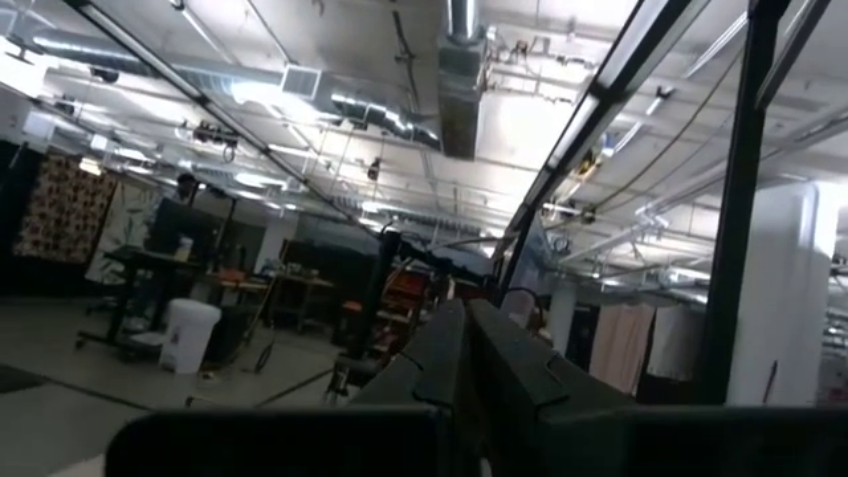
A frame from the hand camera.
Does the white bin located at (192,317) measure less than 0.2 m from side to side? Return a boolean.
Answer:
False
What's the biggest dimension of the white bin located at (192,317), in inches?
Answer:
I make the white bin located at (192,317) about 24.0 in.
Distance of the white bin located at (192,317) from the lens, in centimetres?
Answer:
Its depth is about 376.3 cm.
